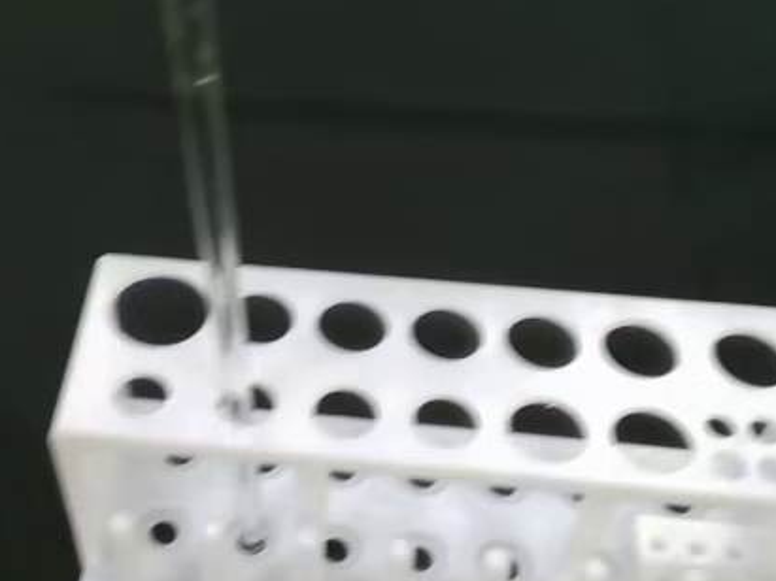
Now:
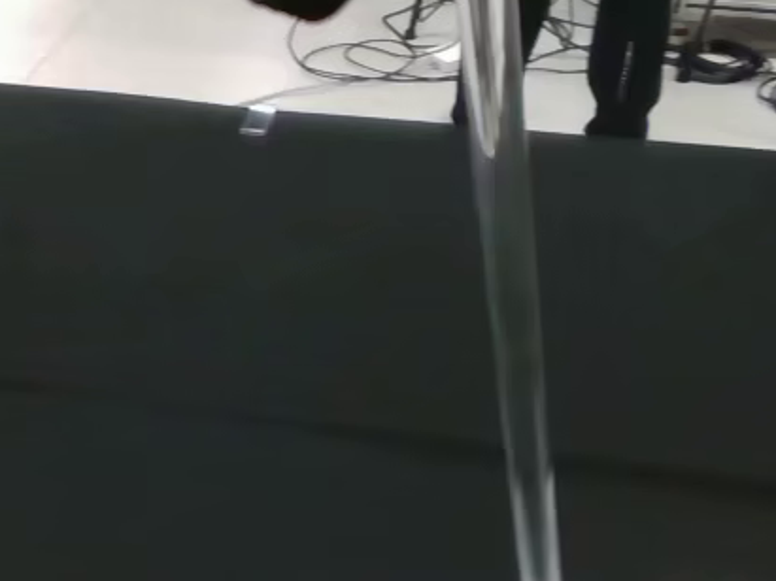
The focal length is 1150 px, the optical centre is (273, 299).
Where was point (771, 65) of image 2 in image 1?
out of view
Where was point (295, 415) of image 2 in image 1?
[122, 88]
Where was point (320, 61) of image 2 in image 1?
out of view
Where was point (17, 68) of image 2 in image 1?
out of view
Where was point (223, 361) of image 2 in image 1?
[45, 37]
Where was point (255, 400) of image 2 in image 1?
[80, 75]
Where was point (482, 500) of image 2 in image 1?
[309, 157]
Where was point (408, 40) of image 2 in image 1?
out of view
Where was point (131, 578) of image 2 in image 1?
out of view
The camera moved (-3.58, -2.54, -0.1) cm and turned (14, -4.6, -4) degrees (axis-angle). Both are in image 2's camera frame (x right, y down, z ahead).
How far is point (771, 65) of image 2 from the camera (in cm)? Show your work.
In image 1: out of view, so can't triangulate
Depth ~ 271.4 cm
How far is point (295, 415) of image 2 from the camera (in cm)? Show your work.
In image 1: (122, 88)
Lens distortion: small
With the camera's turn undone = (122, 88) rotated by (-14, 4.6, 4) degrees = (222, 365)
Shift in x = 222 - 295 = -73 px
Pixels from centre = 222 - 273 = -51 px
Depth = (focal length * move right - pixels from centre * move ahead) / shift = (1150 * (-3.58) - (-51) * (-0.1)) / (-73) = (-4117 - 5.1) / (-73) = -4122.1 / (-73) = 56.5 cm
